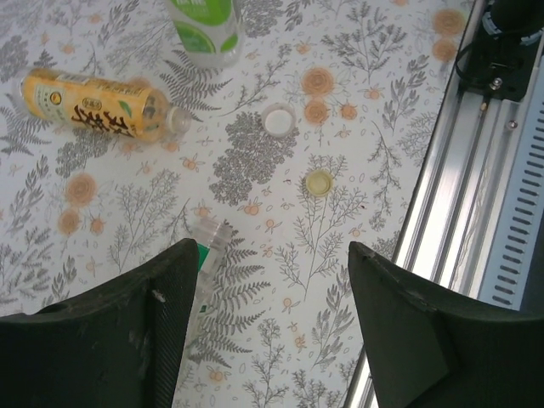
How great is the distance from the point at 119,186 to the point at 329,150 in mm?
261

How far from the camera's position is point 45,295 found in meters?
0.391

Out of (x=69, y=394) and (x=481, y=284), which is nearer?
(x=69, y=394)

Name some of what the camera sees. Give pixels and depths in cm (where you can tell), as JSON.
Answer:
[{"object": "white cap", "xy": [279, 119], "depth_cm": 40.7}, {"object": "clear bottle", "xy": [208, 242]}]

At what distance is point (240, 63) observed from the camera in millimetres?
432

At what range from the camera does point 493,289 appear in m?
0.343

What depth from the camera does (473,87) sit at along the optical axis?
384 millimetres

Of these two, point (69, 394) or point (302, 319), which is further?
point (302, 319)

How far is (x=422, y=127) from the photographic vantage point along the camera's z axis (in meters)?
0.388

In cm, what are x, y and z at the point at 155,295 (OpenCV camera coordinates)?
(-3.4, 2.7, 9.9)

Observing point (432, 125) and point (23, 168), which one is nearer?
point (432, 125)

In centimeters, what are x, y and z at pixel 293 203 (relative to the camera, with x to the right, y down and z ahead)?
(2.9, -0.1, 38.5)

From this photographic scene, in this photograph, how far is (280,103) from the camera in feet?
1.344

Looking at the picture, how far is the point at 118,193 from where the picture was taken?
410 mm

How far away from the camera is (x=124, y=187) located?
41.1 cm

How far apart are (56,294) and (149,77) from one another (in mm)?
295

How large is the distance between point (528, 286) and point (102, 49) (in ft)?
1.954

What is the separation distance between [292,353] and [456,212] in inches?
9.25
